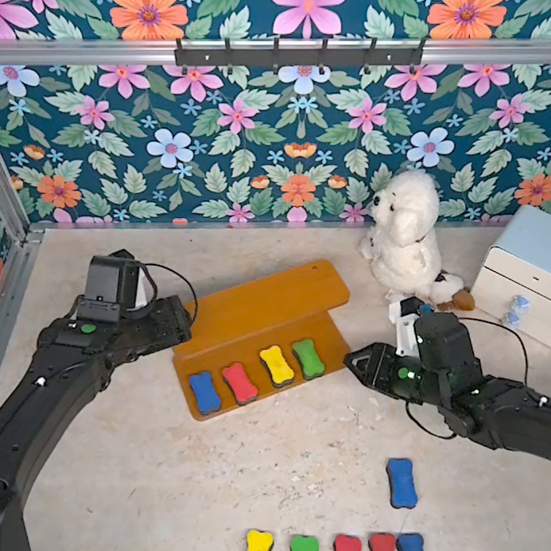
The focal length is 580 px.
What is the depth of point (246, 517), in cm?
85.7
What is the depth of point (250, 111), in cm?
106.7
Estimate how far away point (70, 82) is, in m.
1.013
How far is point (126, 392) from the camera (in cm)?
99.4
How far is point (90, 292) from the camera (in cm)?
67.2
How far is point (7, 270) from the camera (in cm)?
122.0
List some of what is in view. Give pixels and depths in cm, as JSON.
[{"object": "large cream plush dog", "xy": [403, 241], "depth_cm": 99.0}]
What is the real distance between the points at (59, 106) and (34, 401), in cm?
69.2
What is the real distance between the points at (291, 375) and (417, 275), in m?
0.302
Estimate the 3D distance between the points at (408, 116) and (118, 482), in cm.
80.5
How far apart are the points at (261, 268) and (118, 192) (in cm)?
34.2
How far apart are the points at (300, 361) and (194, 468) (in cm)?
24.7
